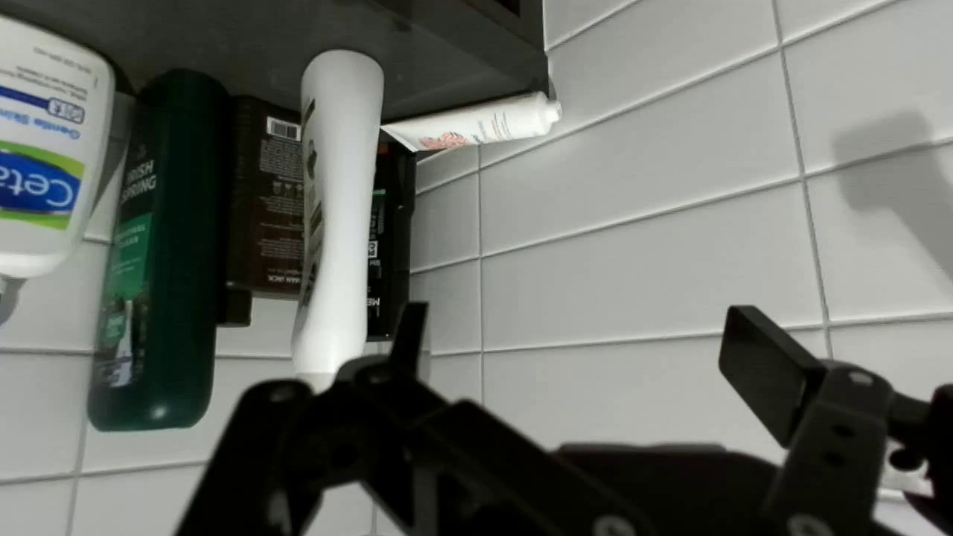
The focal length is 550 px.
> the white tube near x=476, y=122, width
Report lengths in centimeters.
2.6 centimeters
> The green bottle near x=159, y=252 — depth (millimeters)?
321 millimeters
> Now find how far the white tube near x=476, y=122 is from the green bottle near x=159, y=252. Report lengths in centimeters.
21.7 centimeters
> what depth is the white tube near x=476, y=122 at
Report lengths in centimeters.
38.3 centimeters
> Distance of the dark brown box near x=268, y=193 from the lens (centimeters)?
38.4 centimeters
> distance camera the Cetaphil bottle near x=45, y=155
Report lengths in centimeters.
30.1 centimeters
